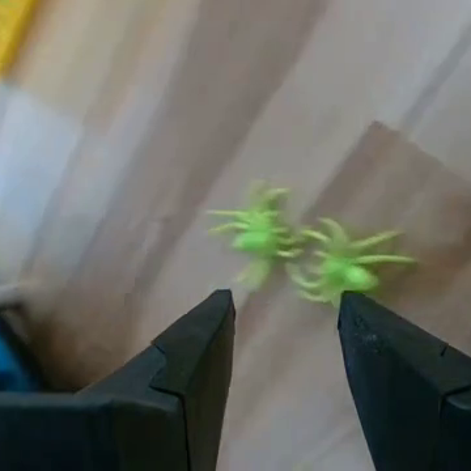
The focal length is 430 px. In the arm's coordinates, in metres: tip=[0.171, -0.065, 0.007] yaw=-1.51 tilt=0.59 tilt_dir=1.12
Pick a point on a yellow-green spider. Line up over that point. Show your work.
Yellow-green spider: at (344, 275)
Where the gripper would land: (323, 297)
Offset right in the image ≈ 0.007 m
Offset up in the image ≈ 0.008 m
Image right, in the arm's axes = (cos(yaw), sin(yaw)) = (cos(-1.51), sin(-1.51)) = (0.061, -0.998)
Image up, in the arm's axes = (-sin(yaw), cos(yaw)) = (0.998, 0.061)
Move = offset right × image right + offset up × image up = 0.007 × (0.061, -0.998) + 0.008 × (0.998, 0.061) = (0.008, -0.006) m
Target = tip + move = (0.171, -0.065) + (0.008, -0.006) = (0.179, -0.071) m
Length of the move = √(0.008² + (-0.006)²) = 0.010 m
Already lined up (within 0.02 m)? 0.010 < 0.02, so yes
